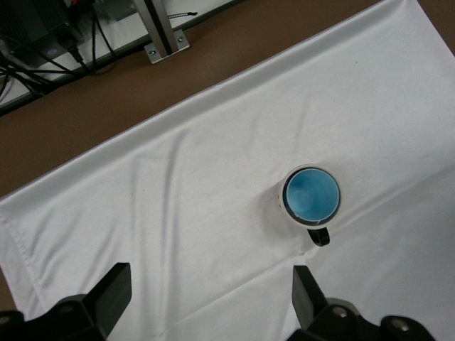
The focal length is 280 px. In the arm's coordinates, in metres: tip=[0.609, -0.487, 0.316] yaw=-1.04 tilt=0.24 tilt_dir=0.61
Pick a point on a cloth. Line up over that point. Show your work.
Cloth: pixel (173, 198)
Where the gripper would land: (228, 237)
Offset right in the picture ≈ -0.098 m
Offset up in the picture ≈ 0.069 m
Picture right, in the arm's axes = (cos(yaw), sin(yaw)) = (cos(-1.04), sin(-1.04)) = (0.506, -0.862)
Picture up, in the arm's axes = (-sin(yaw), cos(yaw)) = (0.862, 0.506)
Move = offset right × picture right + offset up × picture up = -0.098 × (0.506, -0.862) + 0.069 × (0.862, 0.506) = (0.010, 0.119) m
Target = tip + move = (0.609, -0.487) + (0.010, 0.119) = (0.619, -0.368) m
Length of the move = √(0.010² + 0.119²) = 0.119 m
Lined up before the move (within 0.02 m)? 0.119 ≥ 0.02, so no
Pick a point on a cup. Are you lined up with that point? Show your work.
Cup: pixel (308, 191)
Where the gripper would land: (228, 237)
Offset right in the picture ≈ 0.137 m
Offset up in the picture ≈ 0.075 m
Picture right, in the arm's axes = (cos(yaw), sin(yaw)) = (cos(-1.04), sin(-1.04)) = (0.506, -0.862)
Picture up, in the arm's axes = (-sin(yaw), cos(yaw)) = (0.862, 0.506)
Move = offset right × picture right + offset up × picture up = 0.137 × (0.506, -0.862) + 0.075 × (0.862, 0.506) = (0.134, -0.080) m
Target = tip + move = (0.609, -0.487) + (0.134, -0.080) = (0.743, -0.567) m
Length of the move = √(0.134² + (-0.080)²) = 0.156 m
Lined up (within 0.02 m)? 0.156 ≥ 0.02, so no
